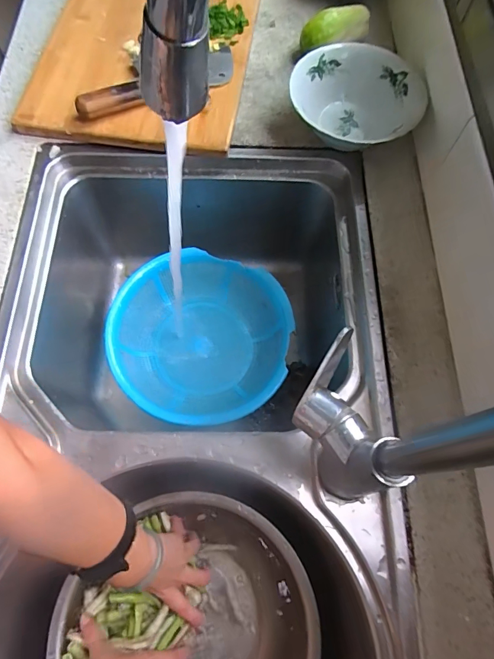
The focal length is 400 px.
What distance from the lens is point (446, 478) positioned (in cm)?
38.6

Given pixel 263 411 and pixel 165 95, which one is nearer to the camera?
pixel 165 95

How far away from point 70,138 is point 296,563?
24.29 inches

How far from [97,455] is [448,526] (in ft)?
1.149

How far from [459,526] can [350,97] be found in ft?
1.779

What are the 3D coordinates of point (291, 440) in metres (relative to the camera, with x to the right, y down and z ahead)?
(0.048, 0.117, 0.418)

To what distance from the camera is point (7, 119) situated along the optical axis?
0.537 m

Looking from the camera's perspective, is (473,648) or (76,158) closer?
(473,648)

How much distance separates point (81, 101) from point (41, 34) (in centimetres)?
23.5

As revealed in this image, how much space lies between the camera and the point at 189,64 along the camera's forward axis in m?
0.164

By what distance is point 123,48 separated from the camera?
56.8cm

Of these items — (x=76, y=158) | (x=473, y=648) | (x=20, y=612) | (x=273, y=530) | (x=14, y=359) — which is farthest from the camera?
(x=20, y=612)

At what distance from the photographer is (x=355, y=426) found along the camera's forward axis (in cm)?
32.8

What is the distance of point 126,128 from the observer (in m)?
0.520

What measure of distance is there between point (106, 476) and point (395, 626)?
30.3 centimetres

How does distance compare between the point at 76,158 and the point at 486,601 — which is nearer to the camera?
the point at 486,601

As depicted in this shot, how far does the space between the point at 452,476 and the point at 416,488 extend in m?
0.038

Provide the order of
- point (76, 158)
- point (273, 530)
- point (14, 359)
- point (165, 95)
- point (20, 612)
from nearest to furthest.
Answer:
1. point (165, 95)
2. point (14, 359)
3. point (273, 530)
4. point (76, 158)
5. point (20, 612)

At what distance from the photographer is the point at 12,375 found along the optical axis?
0.429m

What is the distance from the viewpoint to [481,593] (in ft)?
1.151

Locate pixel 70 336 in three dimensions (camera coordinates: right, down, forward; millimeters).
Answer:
(-282, 11, 628)

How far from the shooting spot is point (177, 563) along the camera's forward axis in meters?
0.446

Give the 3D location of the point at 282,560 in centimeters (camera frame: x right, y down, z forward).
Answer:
(4.4, 28.5, 48.5)
